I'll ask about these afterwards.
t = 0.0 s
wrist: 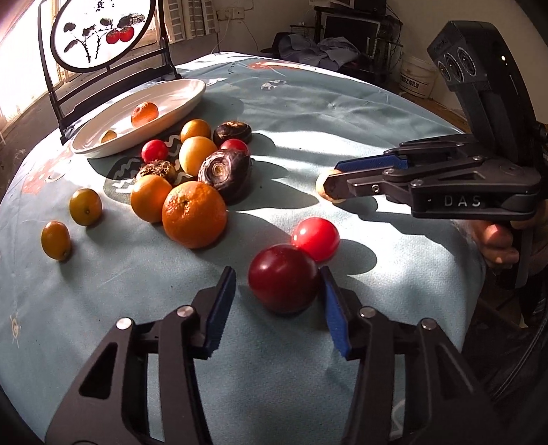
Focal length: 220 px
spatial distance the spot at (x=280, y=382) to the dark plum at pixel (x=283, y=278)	0.059 m
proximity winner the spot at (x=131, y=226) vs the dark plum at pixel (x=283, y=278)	the dark plum at pixel (x=283, y=278)
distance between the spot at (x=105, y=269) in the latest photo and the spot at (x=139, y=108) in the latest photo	0.233 m
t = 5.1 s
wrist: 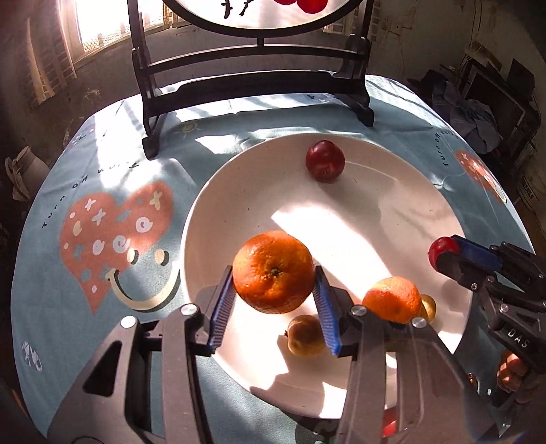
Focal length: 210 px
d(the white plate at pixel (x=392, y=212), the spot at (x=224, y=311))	0.189 m
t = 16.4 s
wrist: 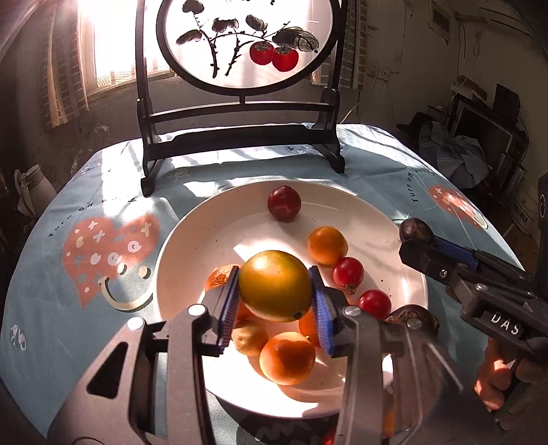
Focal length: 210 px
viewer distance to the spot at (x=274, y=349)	0.115 m
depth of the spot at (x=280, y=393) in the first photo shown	0.085 m
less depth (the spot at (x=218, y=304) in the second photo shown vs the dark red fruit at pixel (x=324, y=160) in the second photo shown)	the spot at (x=218, y=304) in the second photo shown
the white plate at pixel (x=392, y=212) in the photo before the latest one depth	0.195 m
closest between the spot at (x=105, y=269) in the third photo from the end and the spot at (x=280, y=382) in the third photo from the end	the spot at (x=280, y=382) in the third photo from the end
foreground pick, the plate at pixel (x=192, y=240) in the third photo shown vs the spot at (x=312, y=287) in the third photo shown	the spot at (x=312, y=287) in the third photo shown
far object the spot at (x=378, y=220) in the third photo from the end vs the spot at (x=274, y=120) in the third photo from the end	the spot at (x=274, y=120) in the third photo from the end
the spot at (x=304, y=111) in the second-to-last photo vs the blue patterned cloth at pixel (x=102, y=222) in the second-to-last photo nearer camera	the blue patterned cloth at pixel (x=102, y=222) in the second-to-last photo
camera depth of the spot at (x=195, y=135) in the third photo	0.337 m
